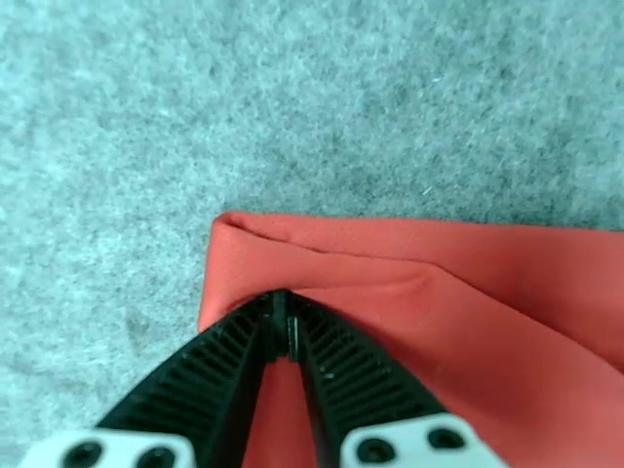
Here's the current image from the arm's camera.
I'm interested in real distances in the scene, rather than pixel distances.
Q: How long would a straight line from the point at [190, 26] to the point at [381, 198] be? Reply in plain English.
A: A straight line from the point at [190, 26] to the point at [381, 198] would be 63mm long.
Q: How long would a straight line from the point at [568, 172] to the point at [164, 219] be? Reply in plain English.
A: A straight line from the point at [568, 172] to the point at [164, 219] would be 112mm long.
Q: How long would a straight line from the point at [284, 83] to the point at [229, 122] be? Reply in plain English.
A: A straight line from the point at [284, 83] to the point at [229, 122] would be 16mm long.
